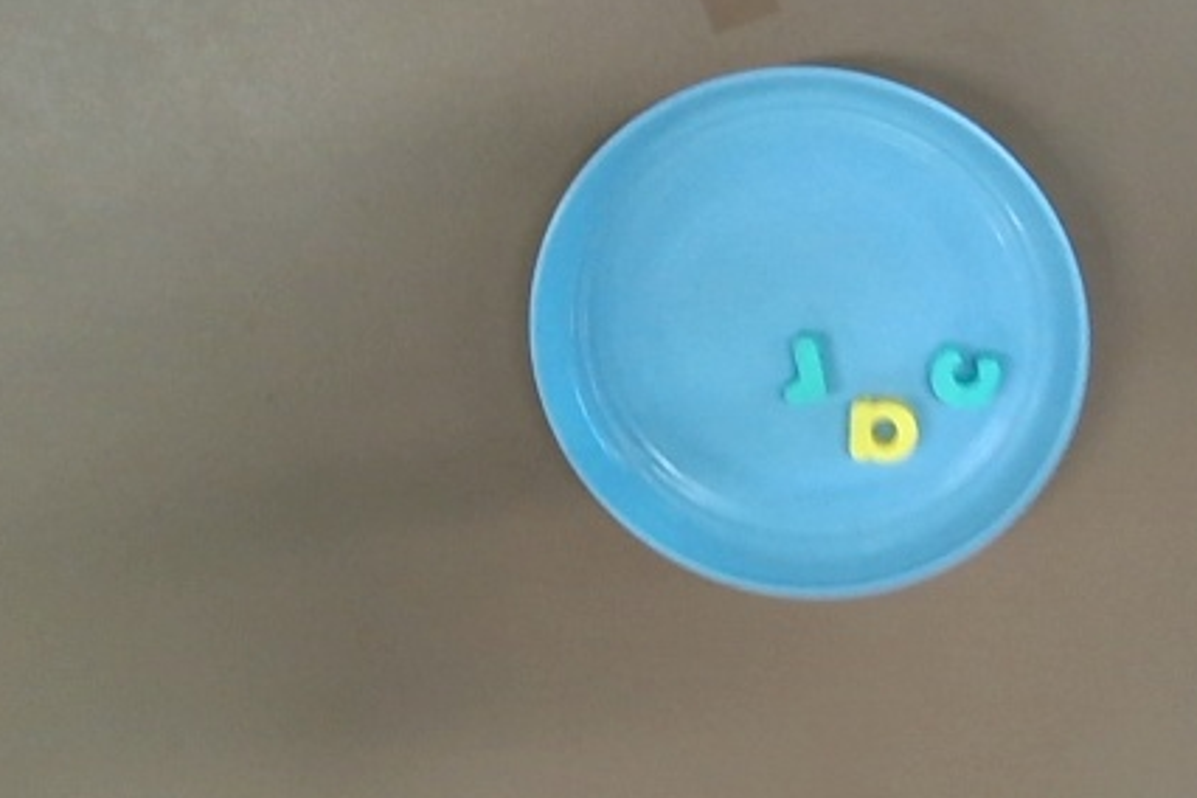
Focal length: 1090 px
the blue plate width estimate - 196 mm
